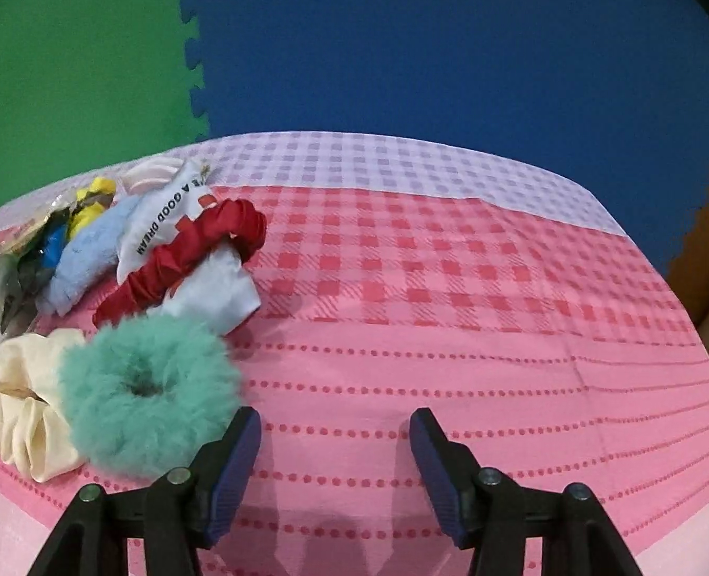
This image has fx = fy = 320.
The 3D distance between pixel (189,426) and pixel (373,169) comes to 291 millimeters.
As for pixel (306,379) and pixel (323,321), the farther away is pixel (323,321).
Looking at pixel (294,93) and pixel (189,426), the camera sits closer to pixel (189,426).
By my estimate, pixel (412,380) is 137 millimeters from the camera.
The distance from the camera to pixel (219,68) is 320 millimeters.
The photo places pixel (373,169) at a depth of 316 millimeters.
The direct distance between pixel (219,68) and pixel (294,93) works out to 107 millimeters.
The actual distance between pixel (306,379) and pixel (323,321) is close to 34 millimeters.
